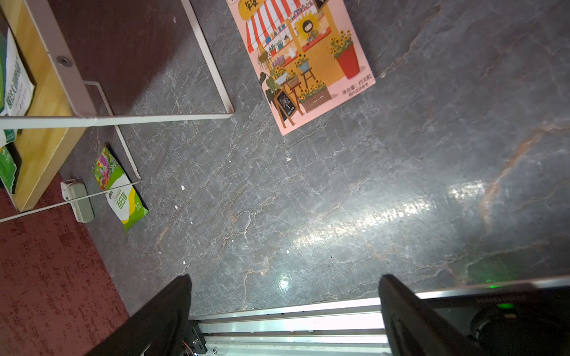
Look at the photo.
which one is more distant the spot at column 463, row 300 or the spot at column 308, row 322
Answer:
The spot at column 308, row 322.
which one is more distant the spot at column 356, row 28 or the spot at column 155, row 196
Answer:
The spot at column 155, row 196.
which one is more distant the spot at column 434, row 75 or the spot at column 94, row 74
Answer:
The spot at column 94, row 74.
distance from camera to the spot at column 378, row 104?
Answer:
7.7 inches.
